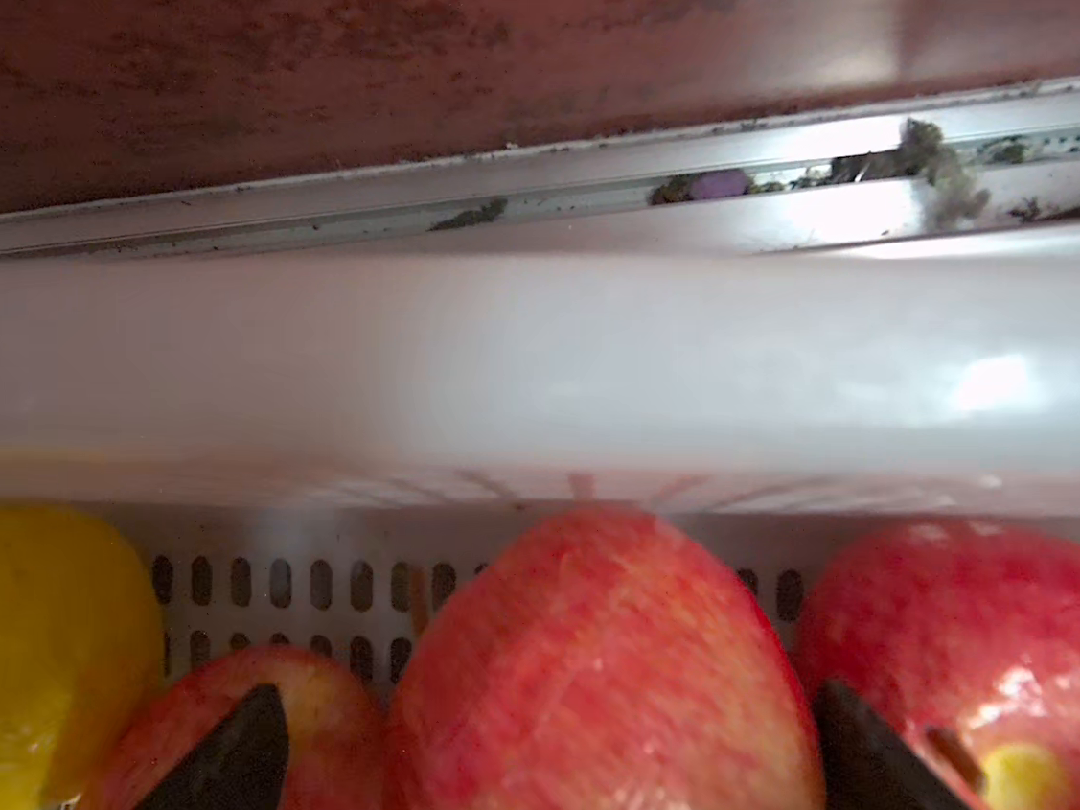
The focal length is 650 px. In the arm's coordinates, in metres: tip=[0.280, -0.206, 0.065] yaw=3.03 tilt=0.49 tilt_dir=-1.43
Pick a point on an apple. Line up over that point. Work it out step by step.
Apple: pixel (1038, 675)
Going straight down, the gripper lands at: (530, 726)
Offset right in the picture ≈ 0.068 m
Offset up in the picture ≈ 0.011 m
Picture right, in the arm's axes = (cos(yaw), sin(yaw)) = (cos(3.03), sin(3.03)) = (-0.994, 0.111)
Picture up, in the arm's axes = (-sin(yaw), cos(yaw)) = (-0.111, -0.994)
Move = offset right × picture right + offset up × picture up = 0.068 × (-0.994, 0.111) + 0.011 × (-0.111, -0.994) = (-0.069, -0.003) m
Target = tip + move = (0.280, -0.206) + (-0.069, -0.003) = (0.211, -0.209) m
Length of the move = √((-0.069)² + (-0.003)²) = 0.069 m
Already lined up (within 0.02 m)? 0.069 ≥ 0.02, so no
